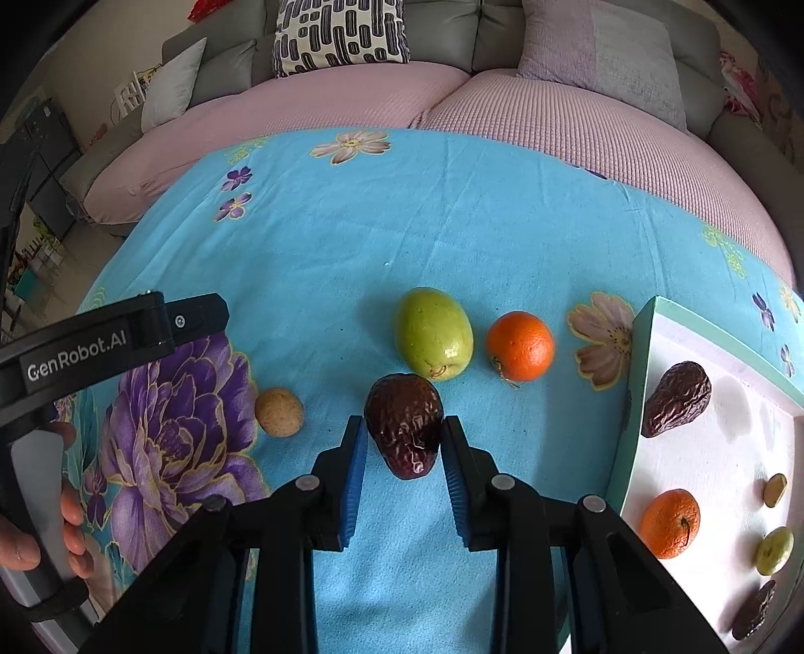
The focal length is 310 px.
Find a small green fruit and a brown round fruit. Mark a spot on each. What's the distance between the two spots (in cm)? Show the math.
Small green fruit: pixel (433, 339), depth ≈ 14.2 cm
Brown round fruit: pixel (277, 409), depth ≈ 14.2 cm
Difference in the image plane ≈ 8.4 cm
Depth difference = 14.2 - 14.2 = 0.0 cm
Total distance = √(difference in the image plane² + depth difference²) = √(8.4² + 0.0²) = 8.4 cm
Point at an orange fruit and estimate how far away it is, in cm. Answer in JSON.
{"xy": [520, 346], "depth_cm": 13.8}
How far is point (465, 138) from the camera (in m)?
0.27
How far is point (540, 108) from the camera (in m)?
0.32
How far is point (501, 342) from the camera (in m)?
0.14
